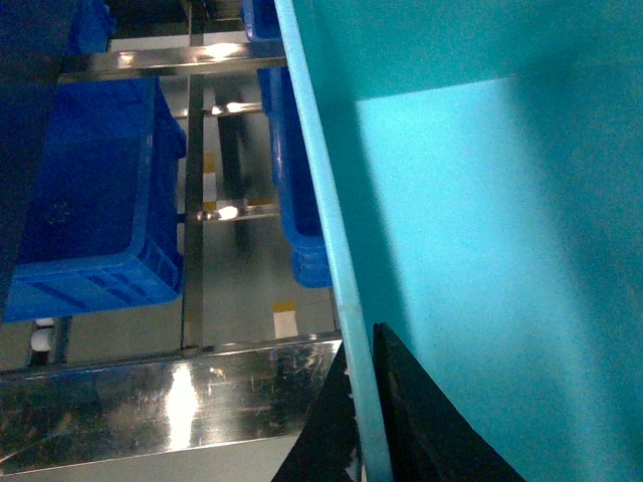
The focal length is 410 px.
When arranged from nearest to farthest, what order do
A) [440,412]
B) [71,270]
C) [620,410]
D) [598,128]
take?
[440,412] → [620,410] → [598,128] → [71,270]

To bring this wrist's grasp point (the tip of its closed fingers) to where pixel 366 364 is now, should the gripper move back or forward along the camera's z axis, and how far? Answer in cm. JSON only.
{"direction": "back", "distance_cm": 2.8}

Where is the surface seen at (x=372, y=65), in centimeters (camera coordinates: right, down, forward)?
(1.9, -8.0, 17.7)

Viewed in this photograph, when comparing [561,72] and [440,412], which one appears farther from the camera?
[561,72]

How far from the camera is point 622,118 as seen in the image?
194mm

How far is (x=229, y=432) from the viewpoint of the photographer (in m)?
0.166

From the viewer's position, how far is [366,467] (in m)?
0.069

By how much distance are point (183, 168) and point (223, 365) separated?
61.6 centimetres

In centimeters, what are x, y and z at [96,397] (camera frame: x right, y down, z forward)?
(-9.6, 6.1, 16.8)

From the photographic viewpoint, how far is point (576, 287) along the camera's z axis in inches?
6.83

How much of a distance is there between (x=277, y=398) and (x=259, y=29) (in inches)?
23.21

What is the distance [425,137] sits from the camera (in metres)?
0.193

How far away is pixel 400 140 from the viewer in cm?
19.3

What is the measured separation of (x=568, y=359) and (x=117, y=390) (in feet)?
0.607

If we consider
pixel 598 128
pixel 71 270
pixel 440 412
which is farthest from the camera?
pixel 71 270

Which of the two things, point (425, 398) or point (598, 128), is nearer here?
point (425, 398)

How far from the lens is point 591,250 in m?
0.178

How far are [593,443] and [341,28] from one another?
0.183 m

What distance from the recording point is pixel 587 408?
0.522 feet

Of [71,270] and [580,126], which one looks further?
[71,270]

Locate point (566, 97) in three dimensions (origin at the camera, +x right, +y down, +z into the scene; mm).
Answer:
(116, -75, 198)

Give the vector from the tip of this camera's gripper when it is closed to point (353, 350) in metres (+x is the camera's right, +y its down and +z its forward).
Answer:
(-0.004, -0.005, -0.027)

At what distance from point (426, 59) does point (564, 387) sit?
14.9 centimetres

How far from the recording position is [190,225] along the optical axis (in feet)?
2.057

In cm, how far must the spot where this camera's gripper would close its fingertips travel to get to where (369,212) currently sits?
9.1

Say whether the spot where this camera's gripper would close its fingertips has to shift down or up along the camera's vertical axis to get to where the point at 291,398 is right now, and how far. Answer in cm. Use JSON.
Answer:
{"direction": "down", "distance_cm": 3.9}

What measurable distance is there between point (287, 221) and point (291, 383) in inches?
11.62
